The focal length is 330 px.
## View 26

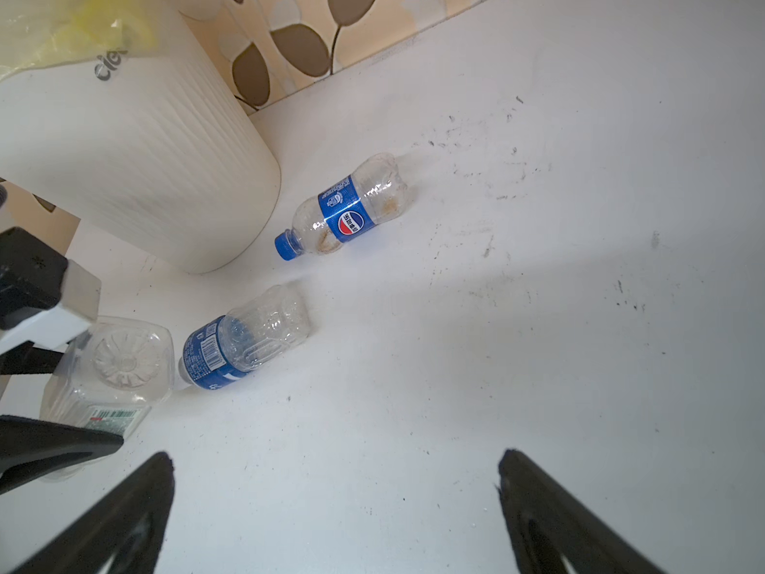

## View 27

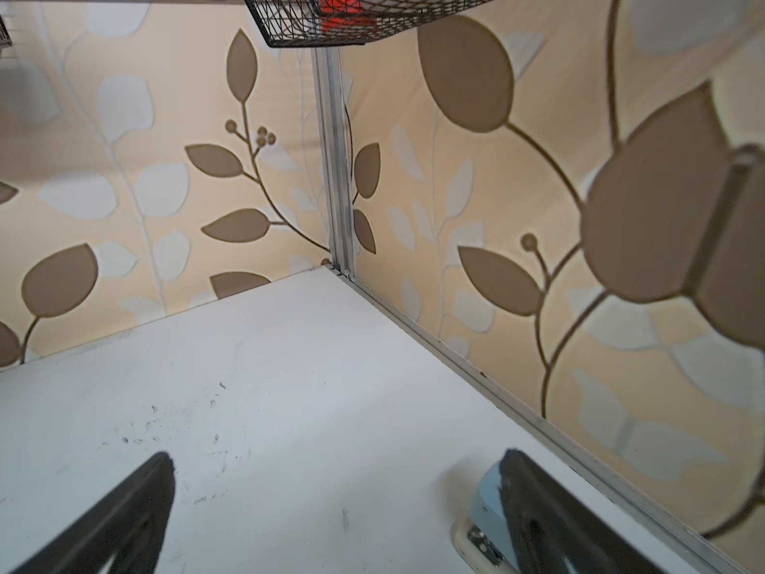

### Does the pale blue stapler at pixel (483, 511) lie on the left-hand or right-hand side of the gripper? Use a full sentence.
The side of the gripper that the pale blue stapler at pixel (483, 511) is on is the right.

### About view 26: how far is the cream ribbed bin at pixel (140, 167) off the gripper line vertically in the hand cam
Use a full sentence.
In the wrist camera image, the vertical offset of the cream ribbed bin at pixel (140, 167) from the gripper's pointing line is 1.5 inches up.

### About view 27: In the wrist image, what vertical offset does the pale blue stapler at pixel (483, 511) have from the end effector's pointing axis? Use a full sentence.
Viewed through the wrist-mounted camera, the pale blue stapler at pixel (483, 511) is displaced vertically from the gripper's boresight by 4.0 inches down.

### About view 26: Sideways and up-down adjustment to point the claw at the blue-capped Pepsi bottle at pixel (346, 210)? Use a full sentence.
Depth aside, aligning with the blue-capped Pepsi bottle at pixel (346, 210) needs a move of 0.5 inches right and 0.0 inches up.

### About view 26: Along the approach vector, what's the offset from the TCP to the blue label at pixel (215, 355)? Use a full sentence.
Projected onto the approach axis, the distance from the fingertips to the blue label at pixel (215, 355) comes to 7.7 inches.

